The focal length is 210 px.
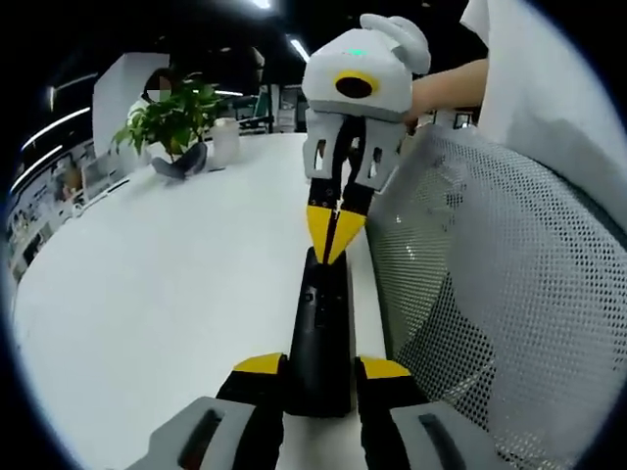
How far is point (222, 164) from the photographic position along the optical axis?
0.508m

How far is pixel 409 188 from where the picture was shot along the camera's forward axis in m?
0.235

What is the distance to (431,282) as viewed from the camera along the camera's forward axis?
18.7 centimetres

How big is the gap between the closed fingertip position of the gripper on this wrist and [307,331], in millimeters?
9

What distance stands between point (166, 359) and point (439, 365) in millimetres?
230

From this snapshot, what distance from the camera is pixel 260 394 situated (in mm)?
67

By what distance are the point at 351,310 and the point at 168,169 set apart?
20.83 inches

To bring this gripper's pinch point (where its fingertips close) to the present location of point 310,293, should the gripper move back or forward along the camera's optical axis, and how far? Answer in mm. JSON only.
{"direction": "forward", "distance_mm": 23}

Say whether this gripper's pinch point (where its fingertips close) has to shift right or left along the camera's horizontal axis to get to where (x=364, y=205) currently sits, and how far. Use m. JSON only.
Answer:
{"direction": "right", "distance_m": 0.032}

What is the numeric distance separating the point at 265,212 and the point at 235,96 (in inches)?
289.82

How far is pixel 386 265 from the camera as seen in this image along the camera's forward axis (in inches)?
9.51

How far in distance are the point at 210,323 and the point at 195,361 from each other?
0.036 meters

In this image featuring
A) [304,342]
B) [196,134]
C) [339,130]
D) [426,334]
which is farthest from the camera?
[196,134]

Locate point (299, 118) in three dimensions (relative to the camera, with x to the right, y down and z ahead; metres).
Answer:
(-0.758, -4.010, 5.195)

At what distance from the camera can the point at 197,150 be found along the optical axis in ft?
1.508

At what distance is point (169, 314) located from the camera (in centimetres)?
14.0

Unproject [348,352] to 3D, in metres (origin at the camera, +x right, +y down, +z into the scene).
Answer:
(0.014, 0.058, 0.111)

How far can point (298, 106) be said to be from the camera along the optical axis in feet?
16.324

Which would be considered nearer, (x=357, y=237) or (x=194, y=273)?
(x=194, y=273)

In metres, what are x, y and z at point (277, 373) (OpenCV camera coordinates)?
(-0.022, 0.056, 0.084)

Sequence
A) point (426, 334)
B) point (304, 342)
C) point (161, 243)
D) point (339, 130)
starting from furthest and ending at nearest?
1. point (161, 243)
2. point (426, 334)
3. point (339, 130)
4. point (304, 342)

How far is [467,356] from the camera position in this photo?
0.427ft

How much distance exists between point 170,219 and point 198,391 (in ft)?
0.929

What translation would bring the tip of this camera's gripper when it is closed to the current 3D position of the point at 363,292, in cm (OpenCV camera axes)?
(3.7, -1.6, 5.5)

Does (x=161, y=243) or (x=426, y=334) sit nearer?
(x=426, y=334)

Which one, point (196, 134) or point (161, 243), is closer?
point (161, 243)

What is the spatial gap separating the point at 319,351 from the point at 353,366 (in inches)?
1.08
